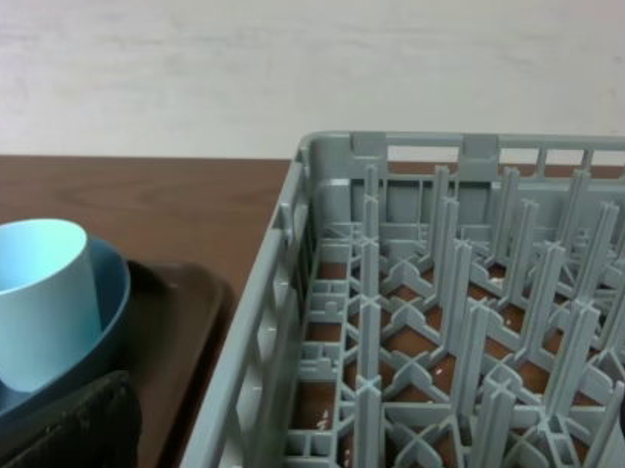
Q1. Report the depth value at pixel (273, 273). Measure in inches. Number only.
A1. 10.4

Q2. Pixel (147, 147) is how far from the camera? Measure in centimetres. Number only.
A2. 63.7

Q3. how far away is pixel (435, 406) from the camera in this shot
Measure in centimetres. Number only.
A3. 26.7

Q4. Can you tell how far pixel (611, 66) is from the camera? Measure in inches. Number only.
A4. 20.3

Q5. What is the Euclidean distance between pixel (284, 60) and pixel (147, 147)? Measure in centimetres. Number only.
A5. 20.5

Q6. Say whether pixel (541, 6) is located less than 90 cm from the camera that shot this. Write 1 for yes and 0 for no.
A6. 1

